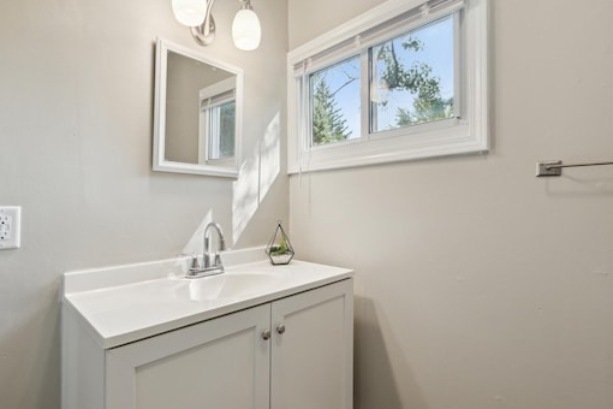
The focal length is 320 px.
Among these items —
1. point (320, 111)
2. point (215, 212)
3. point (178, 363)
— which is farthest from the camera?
point (320, 111)

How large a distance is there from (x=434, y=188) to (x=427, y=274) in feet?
1.07

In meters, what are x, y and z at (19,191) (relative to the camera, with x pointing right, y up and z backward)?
(-0.86, 0.04, -0.92)

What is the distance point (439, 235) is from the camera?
120 cm

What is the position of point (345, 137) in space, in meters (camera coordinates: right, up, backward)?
(0.18, 0.32, -1.56)

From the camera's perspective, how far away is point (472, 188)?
112cm

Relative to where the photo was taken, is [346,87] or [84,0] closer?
[84,0]

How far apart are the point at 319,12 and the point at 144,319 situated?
62.2 inches

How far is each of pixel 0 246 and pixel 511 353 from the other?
159 cm

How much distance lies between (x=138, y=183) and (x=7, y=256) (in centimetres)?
44

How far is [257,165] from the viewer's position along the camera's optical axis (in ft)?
5.20

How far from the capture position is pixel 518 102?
3.44 ft

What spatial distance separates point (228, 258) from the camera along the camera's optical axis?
4.76 ft

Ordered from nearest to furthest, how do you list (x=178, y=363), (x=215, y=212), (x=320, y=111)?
(x=178, y=363) → (x=215, y=212) → (x=320, y=111)

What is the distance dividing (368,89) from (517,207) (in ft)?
2.58

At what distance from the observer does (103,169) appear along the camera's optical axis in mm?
1085

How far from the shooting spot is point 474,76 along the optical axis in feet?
3.71

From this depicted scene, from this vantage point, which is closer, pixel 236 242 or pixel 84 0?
pixel 84 0

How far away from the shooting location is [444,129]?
47.7 inches

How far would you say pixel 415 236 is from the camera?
1.25 metres

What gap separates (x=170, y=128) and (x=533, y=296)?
139 centimetres

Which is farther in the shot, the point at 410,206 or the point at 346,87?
the point at 346,87

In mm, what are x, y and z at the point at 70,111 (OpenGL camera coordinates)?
(-765, 300, -1023)
